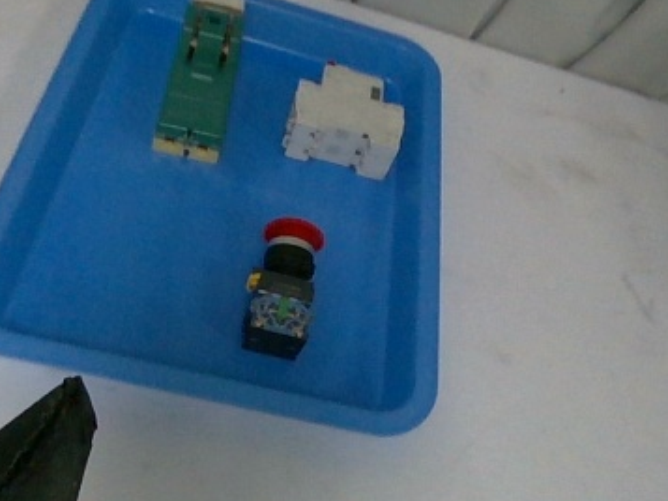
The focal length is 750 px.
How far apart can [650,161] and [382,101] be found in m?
0.246

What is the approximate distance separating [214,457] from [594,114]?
452 mm

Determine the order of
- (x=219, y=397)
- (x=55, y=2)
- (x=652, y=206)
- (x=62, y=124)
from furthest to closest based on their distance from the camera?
1. (x=652, y=206)
2. (x=55, y=2)
3. (x=62, y=124)
4. (x=219, y=397)

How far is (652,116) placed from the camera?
2.225 feet

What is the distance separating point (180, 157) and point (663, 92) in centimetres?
44.8

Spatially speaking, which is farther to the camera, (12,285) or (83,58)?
(83,58)

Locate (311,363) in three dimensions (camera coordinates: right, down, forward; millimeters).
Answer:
(-13, 65, 435)

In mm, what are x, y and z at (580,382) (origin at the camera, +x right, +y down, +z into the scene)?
(161, 86, 491)

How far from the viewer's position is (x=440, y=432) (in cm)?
43.8

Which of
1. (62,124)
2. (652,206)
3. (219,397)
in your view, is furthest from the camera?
(652,206)

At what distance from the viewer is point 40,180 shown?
424mm

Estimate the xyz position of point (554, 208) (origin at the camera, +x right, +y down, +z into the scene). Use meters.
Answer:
(0.168, -0.032, 0.573)

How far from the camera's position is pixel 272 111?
1.759ft

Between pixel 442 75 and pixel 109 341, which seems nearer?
pixel 109 341

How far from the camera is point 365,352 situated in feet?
1.480

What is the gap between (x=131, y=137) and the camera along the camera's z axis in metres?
0.487

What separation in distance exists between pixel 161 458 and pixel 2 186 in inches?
6.68

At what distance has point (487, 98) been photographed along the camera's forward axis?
0.619m

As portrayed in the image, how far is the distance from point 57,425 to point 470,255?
452mm

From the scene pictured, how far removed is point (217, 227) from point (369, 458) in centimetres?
16.8

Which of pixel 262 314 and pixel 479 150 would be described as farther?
pixel 479 150

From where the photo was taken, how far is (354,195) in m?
0.516

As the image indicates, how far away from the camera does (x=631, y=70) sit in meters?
0.653
